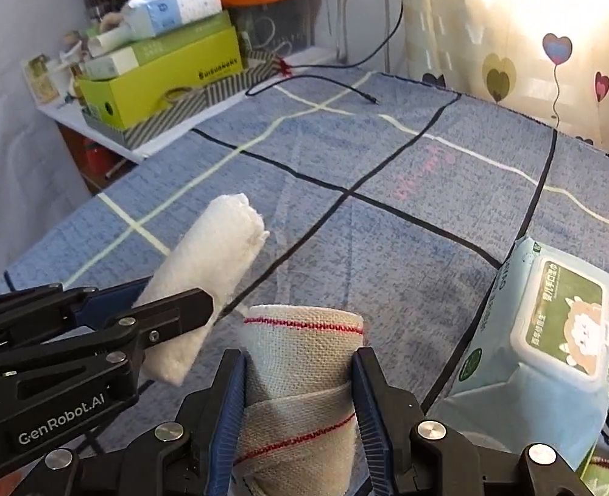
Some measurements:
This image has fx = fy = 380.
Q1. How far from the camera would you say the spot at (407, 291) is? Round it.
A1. Roughly 11 inches.

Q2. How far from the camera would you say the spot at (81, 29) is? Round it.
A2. Roughly 32 inches.

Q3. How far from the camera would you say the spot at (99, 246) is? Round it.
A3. Roughly 14 inches.

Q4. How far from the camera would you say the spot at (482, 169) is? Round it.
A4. Roughly 15 inches.

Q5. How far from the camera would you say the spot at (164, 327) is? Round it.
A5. Roughly 6 inches.

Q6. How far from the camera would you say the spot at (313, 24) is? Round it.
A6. Roughly 29 inches.

